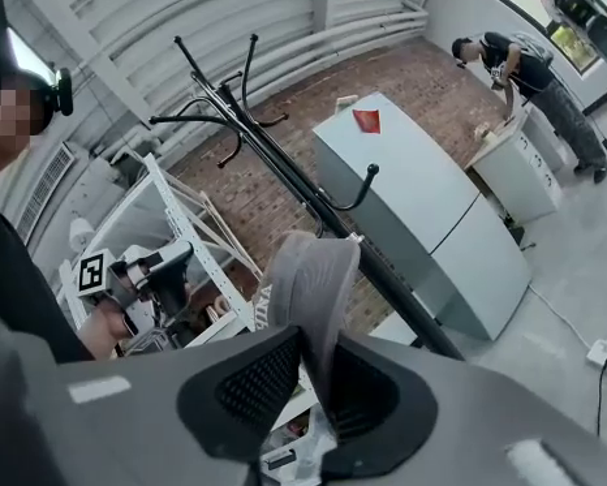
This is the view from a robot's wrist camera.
What distance is the surface at x=360, y=293 from the camera at, in m? Answer: 1.34
How far is the surface at x=429, y=334 from me, looking through this camera, in m? Answer: 0.34
From the surface at x=391, y=194, how far is the surface at x=360, y=134, in m? Answer: 0.35
depth of the surface at x=416, y=97
In m, please. Answer: 1.57
